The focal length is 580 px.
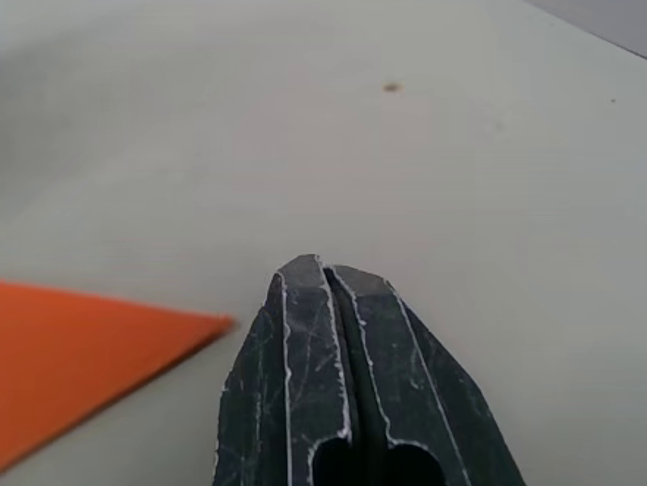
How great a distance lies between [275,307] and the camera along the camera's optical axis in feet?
0.24

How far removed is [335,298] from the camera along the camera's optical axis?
0.07 meters

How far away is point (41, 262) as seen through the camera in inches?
3.83

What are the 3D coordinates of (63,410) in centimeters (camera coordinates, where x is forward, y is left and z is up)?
(8.3, 3.8, -2.5)

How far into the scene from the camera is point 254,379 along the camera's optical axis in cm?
6.5

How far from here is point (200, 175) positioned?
0.363 feet

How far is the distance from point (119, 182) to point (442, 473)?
0.08 meters

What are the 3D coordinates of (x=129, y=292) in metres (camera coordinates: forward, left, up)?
(0.095, 0.032, -0.008)

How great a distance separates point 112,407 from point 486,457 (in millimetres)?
53

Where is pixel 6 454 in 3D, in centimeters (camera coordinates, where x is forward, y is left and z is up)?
(8.0, 4.5, -3.0)

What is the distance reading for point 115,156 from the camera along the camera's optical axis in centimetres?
11.2

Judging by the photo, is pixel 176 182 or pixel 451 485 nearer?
pixel 451 485

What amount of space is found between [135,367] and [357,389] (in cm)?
4.0

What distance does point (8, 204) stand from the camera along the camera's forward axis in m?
0.10

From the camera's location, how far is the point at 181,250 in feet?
0.33

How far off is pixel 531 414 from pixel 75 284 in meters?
0.07

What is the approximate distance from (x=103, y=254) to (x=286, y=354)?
50 millimetres

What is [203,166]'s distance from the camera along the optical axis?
0.11 metres
